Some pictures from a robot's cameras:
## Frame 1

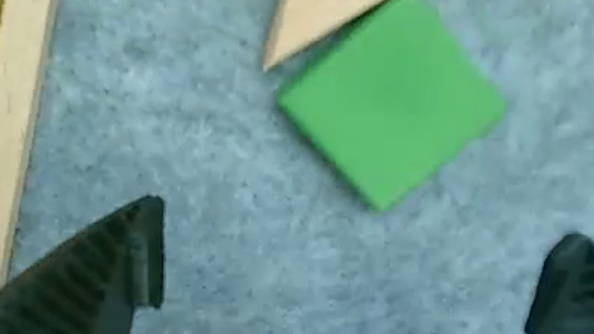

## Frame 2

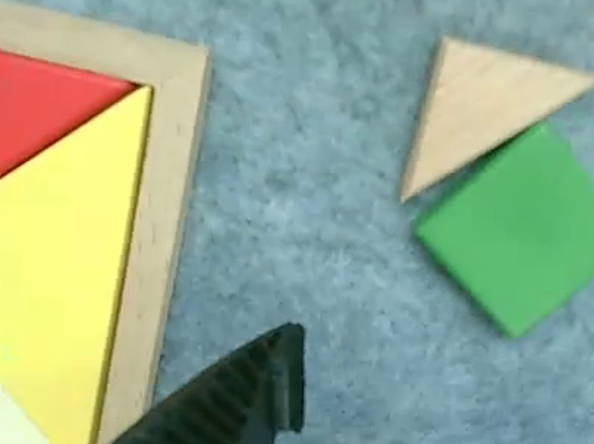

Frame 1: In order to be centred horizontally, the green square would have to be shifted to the left.
